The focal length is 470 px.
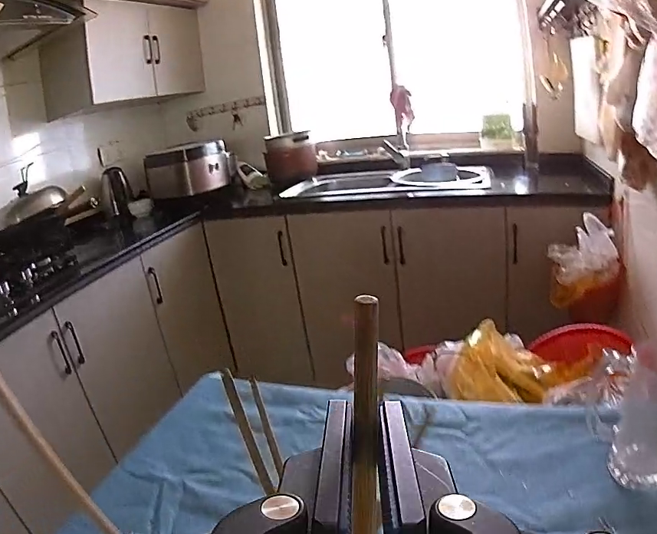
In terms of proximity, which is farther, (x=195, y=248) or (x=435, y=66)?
(x=435, y=66)

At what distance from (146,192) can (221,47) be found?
0.76m

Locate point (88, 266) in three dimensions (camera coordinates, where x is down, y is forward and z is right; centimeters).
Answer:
(-0.8, 125.8, -70.6)

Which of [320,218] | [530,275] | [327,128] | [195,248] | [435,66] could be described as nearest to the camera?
[530,275]

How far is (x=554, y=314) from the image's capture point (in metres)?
1.40

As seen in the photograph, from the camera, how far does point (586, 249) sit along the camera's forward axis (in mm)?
1090

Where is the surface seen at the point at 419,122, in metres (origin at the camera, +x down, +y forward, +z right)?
(-0.634, 1.963, 0.391)

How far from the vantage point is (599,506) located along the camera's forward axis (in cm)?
37.5

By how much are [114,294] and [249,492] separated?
1.00m

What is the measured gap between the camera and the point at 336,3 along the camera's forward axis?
1888mm

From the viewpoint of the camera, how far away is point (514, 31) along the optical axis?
1663mm

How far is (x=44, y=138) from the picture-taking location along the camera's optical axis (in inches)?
61.64

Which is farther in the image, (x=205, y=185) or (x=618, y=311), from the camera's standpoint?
(x=205, y=185)

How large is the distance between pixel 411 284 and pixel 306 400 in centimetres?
96.4

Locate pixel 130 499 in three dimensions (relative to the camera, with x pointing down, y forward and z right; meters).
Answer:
(0.271, 0.474, -0.239)

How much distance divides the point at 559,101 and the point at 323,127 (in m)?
1.06

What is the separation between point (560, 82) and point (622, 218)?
0.67 m

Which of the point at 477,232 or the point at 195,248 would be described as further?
the point at 195,248

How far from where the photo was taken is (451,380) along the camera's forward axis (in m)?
0.89

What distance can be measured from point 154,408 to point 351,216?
3.008ft

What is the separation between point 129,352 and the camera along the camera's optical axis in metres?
1.36

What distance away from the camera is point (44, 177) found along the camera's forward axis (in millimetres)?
1593

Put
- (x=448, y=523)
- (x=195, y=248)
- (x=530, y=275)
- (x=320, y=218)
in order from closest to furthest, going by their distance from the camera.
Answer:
1. (x=448, y=523)
2. (x=530, y=275)
3. (x=320, y=218)
4. (x=195, y=248)
